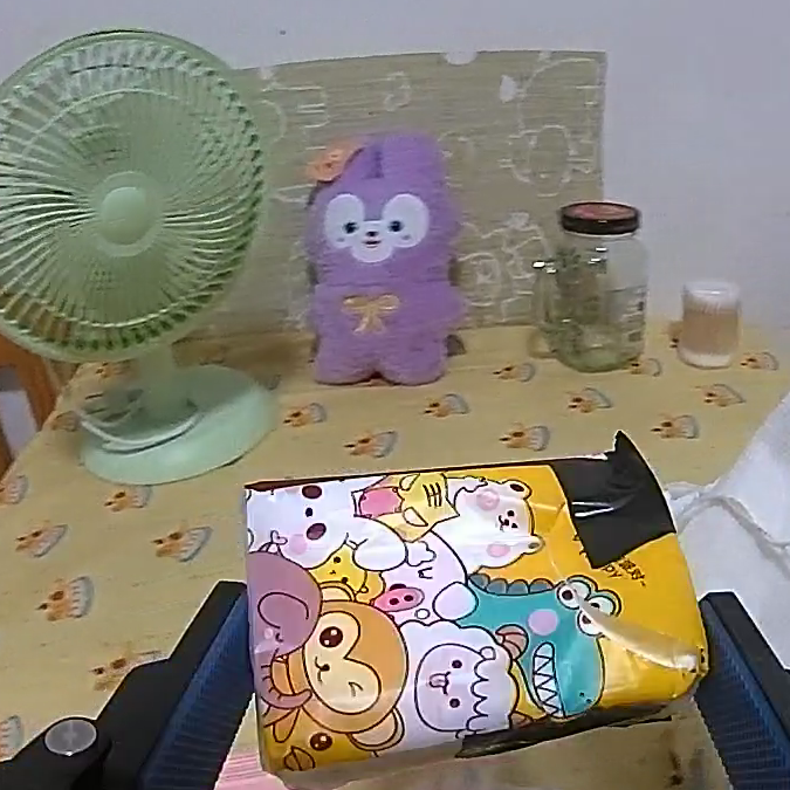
1. Treating the picture as a map oriented with south at the top, which is further south: the green fan or the cartoon-printed tissue pack?
The green fan.
2. Were both items moved onto the same ray from the camera without changing their distances, which would be the occluder, the cartoon-printed tissue pack or the green fan?
The cartoon-printed tissue pack.
3. Cropping away the half of the image without the green fan, which half would be kept, right or left?
Left.
4. Suppose a robot must pull the green fan, not push it, so it lines up with the image centre. Which side of the green fan should the gripper hold, left or right?
Right.
5. Suppose a depth-based mist overlay is applied to the picture. Which of the purple plush or the cartoon-printed tissue pack would be hidden less by the mist?
The cartoon-printed tissue pack.
6. If the photo were a map with north at the top, would the green fan be north of the cartoon-printed tissue pack?
Yes.
